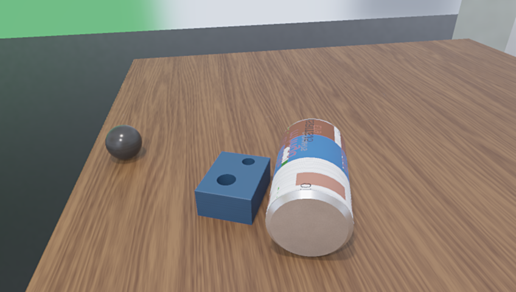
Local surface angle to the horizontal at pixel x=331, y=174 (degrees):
27
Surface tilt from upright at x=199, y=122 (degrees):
90
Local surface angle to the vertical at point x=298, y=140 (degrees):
67
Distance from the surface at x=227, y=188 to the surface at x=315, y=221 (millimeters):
91
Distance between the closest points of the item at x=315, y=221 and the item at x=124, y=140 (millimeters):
160
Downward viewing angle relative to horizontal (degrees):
31
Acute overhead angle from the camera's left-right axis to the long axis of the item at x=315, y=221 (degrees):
81
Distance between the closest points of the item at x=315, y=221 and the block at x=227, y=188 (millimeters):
8
